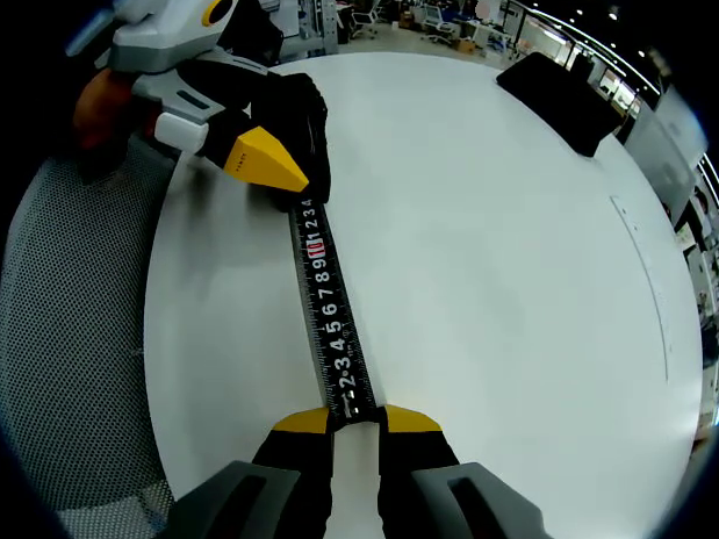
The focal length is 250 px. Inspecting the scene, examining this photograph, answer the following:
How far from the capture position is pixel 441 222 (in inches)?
6.60

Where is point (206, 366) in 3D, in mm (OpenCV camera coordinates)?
(-98, 60, 126)

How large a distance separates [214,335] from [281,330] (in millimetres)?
48

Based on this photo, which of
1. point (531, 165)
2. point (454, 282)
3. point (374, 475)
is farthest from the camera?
point (531, 165)

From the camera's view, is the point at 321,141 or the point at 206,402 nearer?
the point at 206,402

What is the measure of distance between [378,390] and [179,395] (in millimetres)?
133

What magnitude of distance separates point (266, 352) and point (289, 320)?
2.4cm

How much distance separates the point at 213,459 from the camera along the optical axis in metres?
0.101

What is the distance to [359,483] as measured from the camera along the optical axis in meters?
0.101

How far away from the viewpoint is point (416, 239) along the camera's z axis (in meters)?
0.161

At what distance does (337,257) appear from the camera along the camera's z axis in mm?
141

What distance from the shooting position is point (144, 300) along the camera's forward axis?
14.3cm

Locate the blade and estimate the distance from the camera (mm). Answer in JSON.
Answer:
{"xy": [325, 296], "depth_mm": 131}

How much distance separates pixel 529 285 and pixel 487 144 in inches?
6.09

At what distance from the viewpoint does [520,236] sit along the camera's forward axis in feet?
0.546

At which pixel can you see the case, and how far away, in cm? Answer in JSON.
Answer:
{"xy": [301, 117], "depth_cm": 14.0}

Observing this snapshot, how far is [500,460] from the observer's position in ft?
0.340

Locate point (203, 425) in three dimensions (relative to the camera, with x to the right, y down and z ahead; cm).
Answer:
(-10.0, 9.8, 11.0)

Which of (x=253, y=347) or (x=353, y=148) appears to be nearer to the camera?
(x=253, y=347)
